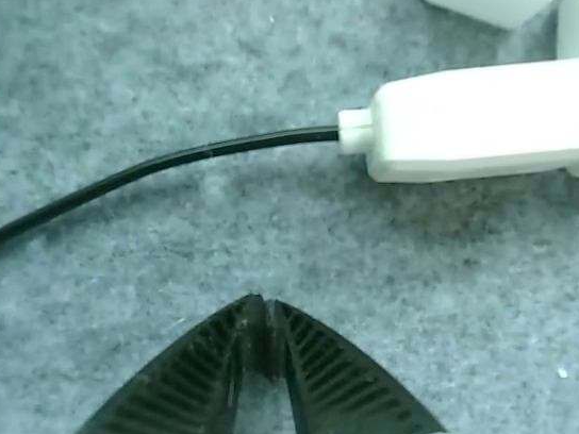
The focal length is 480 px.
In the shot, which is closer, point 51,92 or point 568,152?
point 568,152

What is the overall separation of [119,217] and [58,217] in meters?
0.01

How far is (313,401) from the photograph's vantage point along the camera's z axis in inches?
3.41

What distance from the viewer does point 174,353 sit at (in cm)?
9.8

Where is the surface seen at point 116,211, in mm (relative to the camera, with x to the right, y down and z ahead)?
(-43, -1, 122)

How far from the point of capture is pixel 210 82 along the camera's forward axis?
123 millimetres

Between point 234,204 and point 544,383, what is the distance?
93 millimetres

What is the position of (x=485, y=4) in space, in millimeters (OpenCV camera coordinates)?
(49, -53, 118)

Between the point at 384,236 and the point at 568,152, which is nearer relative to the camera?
the point at 568,152

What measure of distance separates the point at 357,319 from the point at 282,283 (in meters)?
0.02

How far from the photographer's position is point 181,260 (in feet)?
0.40

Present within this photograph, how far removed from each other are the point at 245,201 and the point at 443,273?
0.06 meters

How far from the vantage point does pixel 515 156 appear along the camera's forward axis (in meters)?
0.10

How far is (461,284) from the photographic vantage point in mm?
124

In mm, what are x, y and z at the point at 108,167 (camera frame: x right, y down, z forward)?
(-45, -12, 122)

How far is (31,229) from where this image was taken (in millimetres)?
121

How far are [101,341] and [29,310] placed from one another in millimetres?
19

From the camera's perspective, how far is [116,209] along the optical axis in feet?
0.40

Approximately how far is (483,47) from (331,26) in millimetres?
41

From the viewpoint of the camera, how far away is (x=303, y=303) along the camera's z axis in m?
0.12
